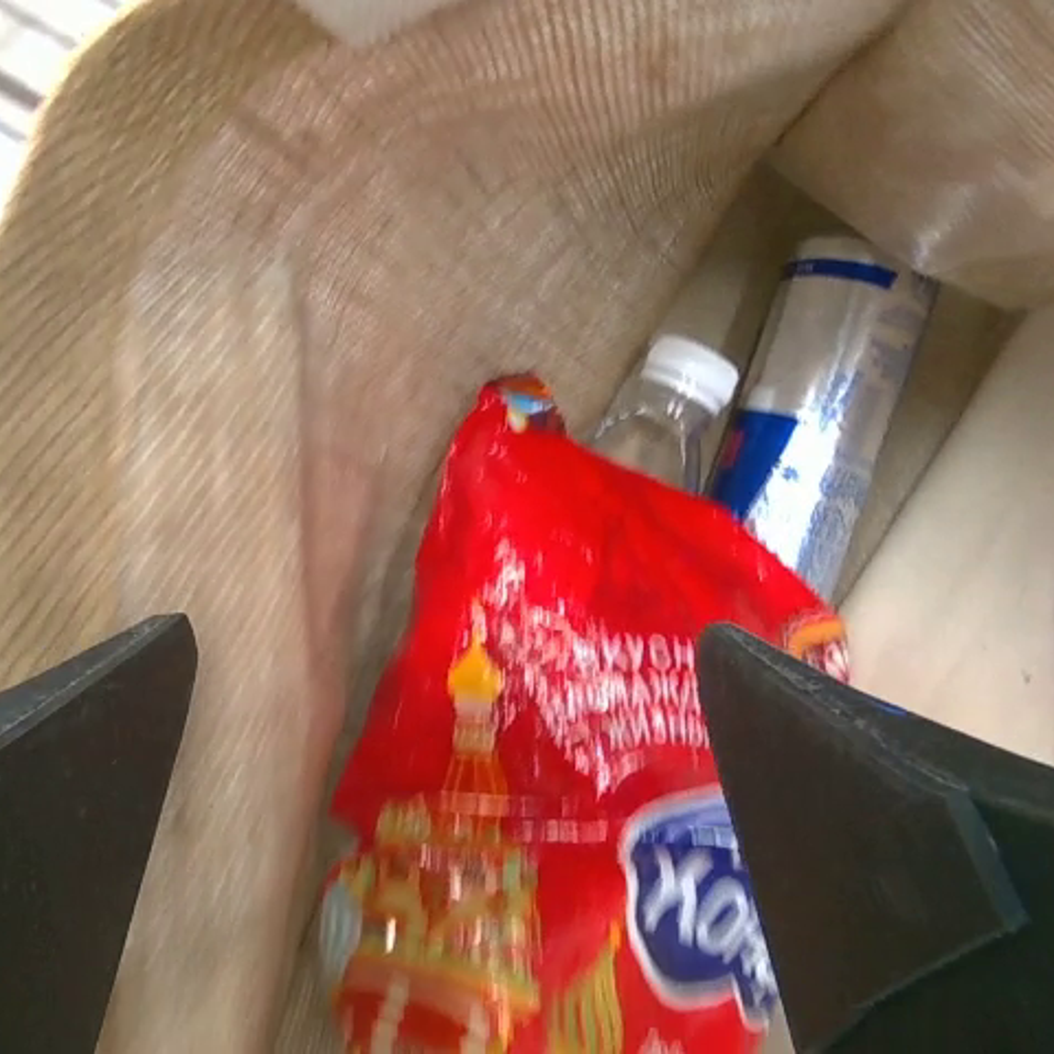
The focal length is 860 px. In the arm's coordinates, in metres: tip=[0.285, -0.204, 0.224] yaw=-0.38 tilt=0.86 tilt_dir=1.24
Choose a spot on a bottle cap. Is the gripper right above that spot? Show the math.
Bottle cap: pixel (679, 363)
Going straight down, the gripper lands at: (465, 592)
Offset right in the picture: about 0.073 m
Offset up in the picture: about 0.074 m
Picture right, in the arm's axes = (cos(yaw), sin(yaw)) = (cos(-0.38), sin(-0.38)) = (0.929, -0.371)
Picture up, in the arm's axes = (-sin(yaw), cos(yaw)) = (0.371, 0.929)
Move = offset right * picture right + offset up * picture up = 0.073 * (0.929, -0.371) + 0.074 * (0.371, 0.929) = (0.095, 0.042) m
Target = tip + move = (0.285, -0.204) + (0.095, 0.042) = (0.380, -0.162) m
Distance to move = sqrt(0.095^2 + 0.042^2) = 0.104 m
Lined up (within 0.02 m)? 0.104 >= 0.02, so no
